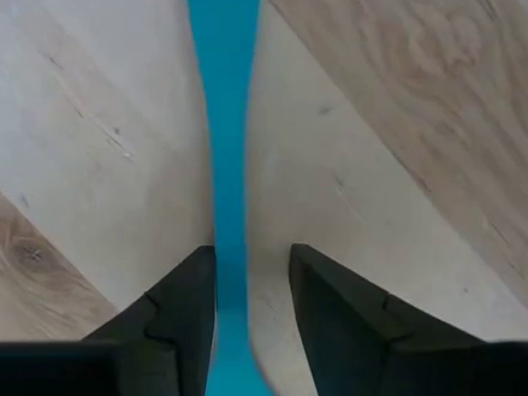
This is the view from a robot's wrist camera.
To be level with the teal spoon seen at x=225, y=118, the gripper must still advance 0.6 cm.
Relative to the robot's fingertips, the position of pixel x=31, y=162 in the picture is higher.
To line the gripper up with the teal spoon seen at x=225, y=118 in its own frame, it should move 0.9 cm to the left and 3.9 cm up.
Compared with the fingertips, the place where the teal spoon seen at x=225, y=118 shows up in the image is higher.
